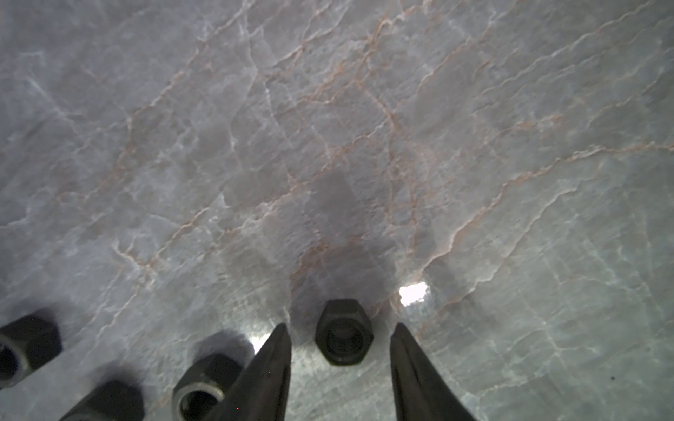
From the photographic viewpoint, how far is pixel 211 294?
0.323 feet

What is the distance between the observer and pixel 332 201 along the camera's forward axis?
0.095 metres

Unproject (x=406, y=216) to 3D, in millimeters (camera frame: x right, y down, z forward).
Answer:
(28, 4, 96)

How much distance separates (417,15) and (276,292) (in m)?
0.114

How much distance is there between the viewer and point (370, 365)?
103mm

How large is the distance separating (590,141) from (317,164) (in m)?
0.108

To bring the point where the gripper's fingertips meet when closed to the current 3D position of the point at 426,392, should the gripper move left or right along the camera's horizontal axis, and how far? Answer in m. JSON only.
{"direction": "right", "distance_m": 0.022}

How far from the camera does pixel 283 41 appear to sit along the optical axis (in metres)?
0.088

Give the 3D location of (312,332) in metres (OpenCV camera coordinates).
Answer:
(-0.010, 0.050, 0.101)

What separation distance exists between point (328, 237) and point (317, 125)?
0.041 meters

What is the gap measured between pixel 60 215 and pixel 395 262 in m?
0.136

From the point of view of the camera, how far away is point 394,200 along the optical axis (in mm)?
95

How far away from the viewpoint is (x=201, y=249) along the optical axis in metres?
0.096

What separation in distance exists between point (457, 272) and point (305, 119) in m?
0.085

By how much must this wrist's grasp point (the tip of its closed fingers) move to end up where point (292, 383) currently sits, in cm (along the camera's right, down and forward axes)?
(-2.0, 2.2, 0.9)

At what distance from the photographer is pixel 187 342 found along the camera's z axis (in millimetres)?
101

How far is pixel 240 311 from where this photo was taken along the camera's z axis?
100 millimetres

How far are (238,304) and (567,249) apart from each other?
0.139m

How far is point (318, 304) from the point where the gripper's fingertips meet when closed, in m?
0.015

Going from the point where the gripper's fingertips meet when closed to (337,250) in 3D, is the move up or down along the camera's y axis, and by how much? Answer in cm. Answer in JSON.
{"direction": "up", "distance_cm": 3.4}

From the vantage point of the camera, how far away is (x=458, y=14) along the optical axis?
0.286ft

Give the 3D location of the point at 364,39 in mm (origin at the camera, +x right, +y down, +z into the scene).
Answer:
(10, -58, 88)
